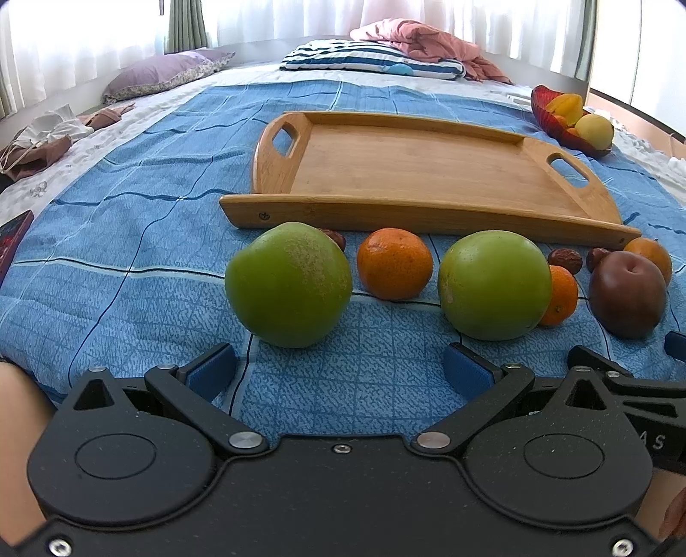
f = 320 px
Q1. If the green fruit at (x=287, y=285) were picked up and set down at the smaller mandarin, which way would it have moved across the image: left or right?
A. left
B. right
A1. B. right

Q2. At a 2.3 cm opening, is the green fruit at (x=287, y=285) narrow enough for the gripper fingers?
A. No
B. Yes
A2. A. No

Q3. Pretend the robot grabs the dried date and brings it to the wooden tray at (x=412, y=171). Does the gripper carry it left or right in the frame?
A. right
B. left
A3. B. left

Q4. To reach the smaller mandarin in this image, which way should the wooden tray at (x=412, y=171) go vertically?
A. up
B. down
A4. B. down

